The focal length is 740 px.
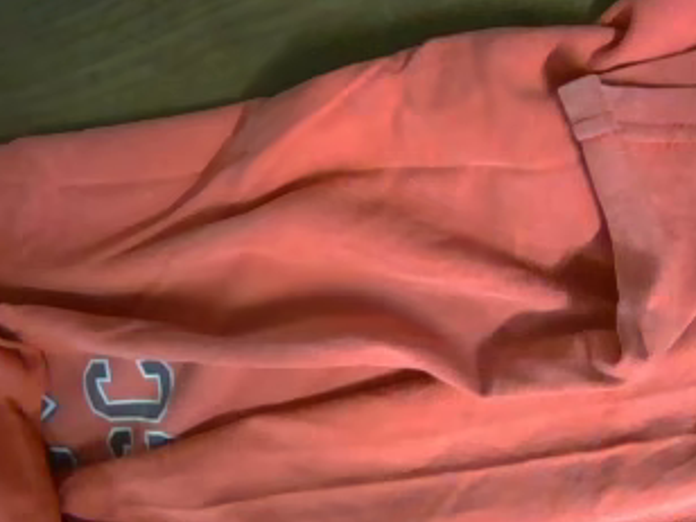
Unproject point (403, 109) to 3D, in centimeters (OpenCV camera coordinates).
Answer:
(2.0, -5.3, 26.2)

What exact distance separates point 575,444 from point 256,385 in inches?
5.39

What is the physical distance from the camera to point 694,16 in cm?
22.2

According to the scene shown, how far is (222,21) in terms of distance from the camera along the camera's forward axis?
0.984ft

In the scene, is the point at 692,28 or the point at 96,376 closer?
the point at 692,28

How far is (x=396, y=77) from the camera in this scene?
10.23 inches

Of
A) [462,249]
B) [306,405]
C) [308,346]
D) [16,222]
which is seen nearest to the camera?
[462,249]

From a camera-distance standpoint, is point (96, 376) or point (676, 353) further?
point (96, 376)

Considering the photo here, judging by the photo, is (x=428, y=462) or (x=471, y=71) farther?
(x=428, y=462)

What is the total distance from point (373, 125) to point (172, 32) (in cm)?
9.8

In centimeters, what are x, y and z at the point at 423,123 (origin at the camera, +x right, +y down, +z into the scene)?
(2.7, -4.8, 26.0)

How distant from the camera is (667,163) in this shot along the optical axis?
0.23m

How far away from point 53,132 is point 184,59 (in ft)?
0.25

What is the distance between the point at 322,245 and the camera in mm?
285

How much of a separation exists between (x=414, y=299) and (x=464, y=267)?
0.086ft

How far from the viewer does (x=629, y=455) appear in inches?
10.01

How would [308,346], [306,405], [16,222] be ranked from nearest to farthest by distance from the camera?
1. [308,346]
2. [306,405]
3. [16,222]

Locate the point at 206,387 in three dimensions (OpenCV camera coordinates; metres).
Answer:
(-0.060, 0.056, 0.330)

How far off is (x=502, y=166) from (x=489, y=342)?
2.56 inches

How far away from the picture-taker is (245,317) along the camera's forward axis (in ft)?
1.01

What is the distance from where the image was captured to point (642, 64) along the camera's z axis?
0.764 ft

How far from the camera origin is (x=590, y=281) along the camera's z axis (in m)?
0.25

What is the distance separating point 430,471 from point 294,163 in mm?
133
